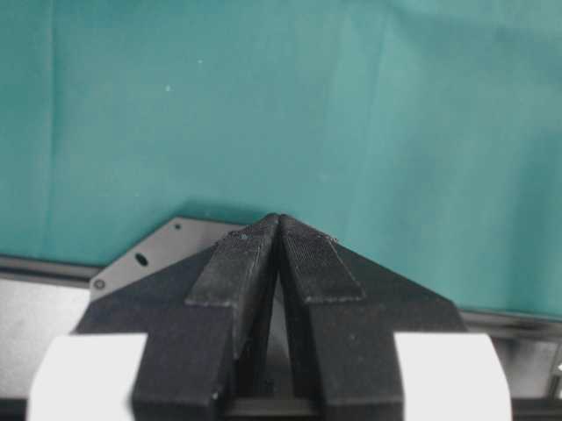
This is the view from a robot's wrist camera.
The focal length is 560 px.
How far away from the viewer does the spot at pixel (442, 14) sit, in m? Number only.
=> 0.432
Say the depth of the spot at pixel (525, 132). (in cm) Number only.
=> 45.9
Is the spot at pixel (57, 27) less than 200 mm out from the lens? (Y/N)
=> N.
